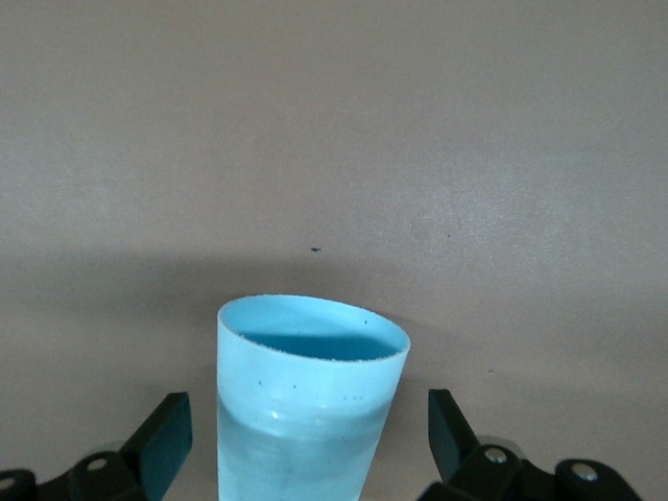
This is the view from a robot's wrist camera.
more distant: pixel [609, 299] or the cup at [307, 408] = Pixel [609, 299]
pixel [316, 384] distance to camera = 12.7cm
pixel [589, 125] camera depth = 19.1cm
